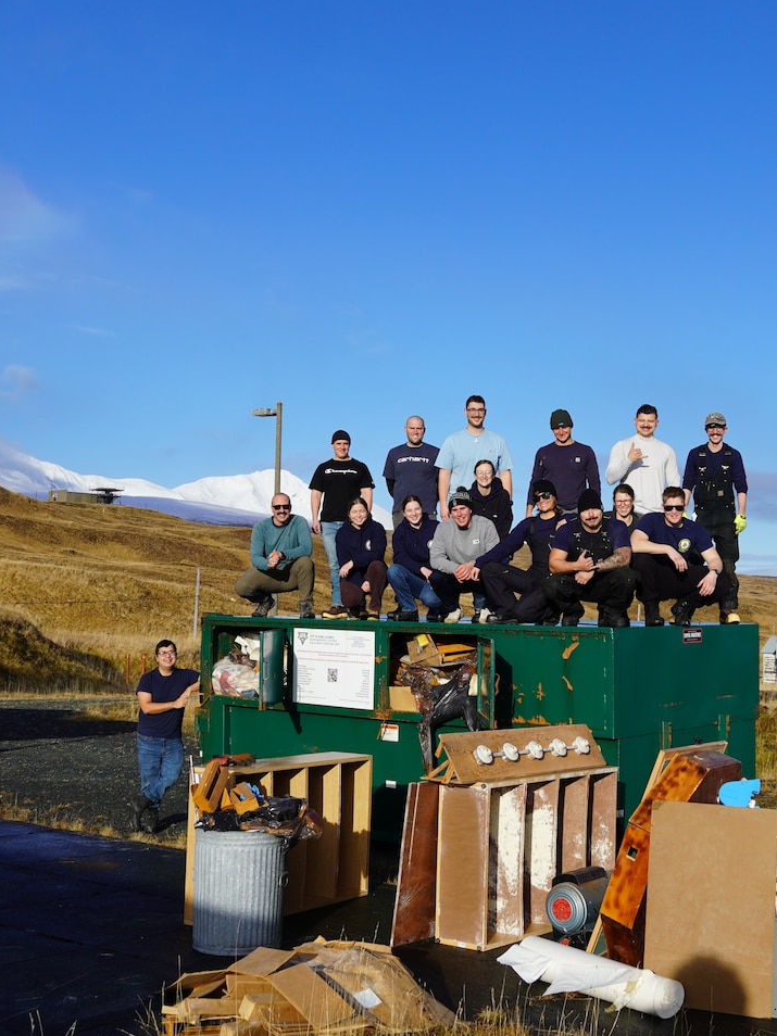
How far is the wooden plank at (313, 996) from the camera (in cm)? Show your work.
Edges: (287, 968), (341, 1023)
Physical size ≈ 32.1 cm
Size in pixels = √((341 − 287)² + (1023 − 968)²) = 77 px
Focal length ≈ 1280 px
Distance = focal length × physical size / size in pixels = 1280 × 32.1 / 77 = 533.6 cm
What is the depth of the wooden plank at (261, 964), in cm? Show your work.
Edges: (227, 969), (293, 951)
Physical size ≈ 30.1 cm
Size in pixels = √((293 − 227)² + (969 − 951)²) = 68 px
Distance = focal length × physical size / size in pixels = 1280 × 30.1 / 68 = 566.6 cm
